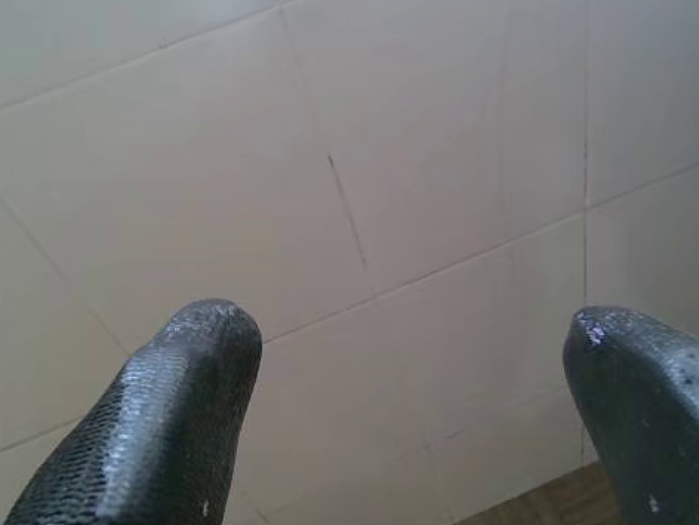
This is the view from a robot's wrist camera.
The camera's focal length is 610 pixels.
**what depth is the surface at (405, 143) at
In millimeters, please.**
410 millimeters

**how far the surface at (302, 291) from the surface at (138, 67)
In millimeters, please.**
202 millimeters

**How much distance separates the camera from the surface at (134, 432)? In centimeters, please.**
6.3 centimeters

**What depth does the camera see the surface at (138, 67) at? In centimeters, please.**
33.4 centimeters

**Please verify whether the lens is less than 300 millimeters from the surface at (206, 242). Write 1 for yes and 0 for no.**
0

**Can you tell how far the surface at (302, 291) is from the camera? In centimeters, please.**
46.8 centimeters

